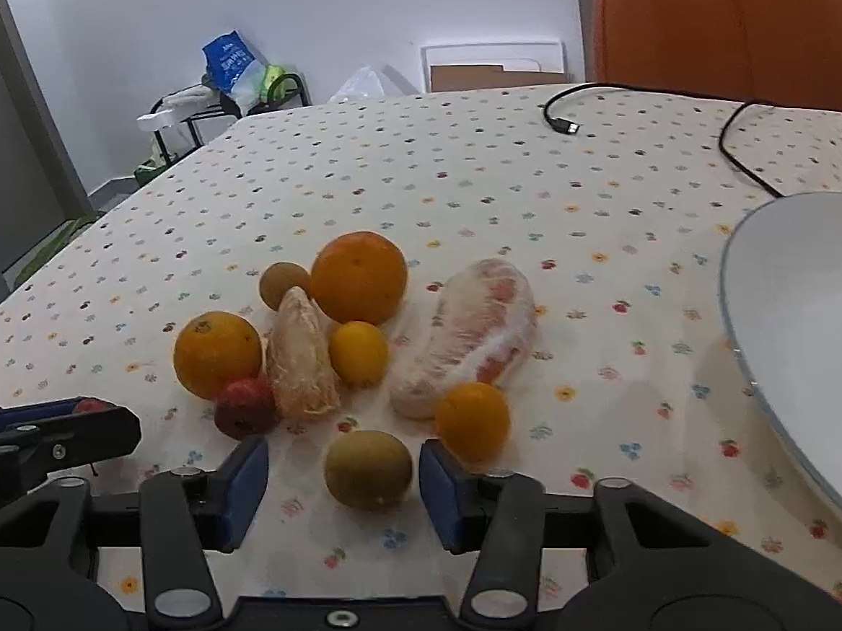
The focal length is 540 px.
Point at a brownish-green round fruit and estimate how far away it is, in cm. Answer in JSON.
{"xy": [369, 469], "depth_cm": 16.0}
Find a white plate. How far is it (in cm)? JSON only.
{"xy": [786, 327], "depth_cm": 16.2}
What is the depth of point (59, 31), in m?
2.109
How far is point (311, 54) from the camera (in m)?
1.771
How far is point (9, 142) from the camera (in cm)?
222.5
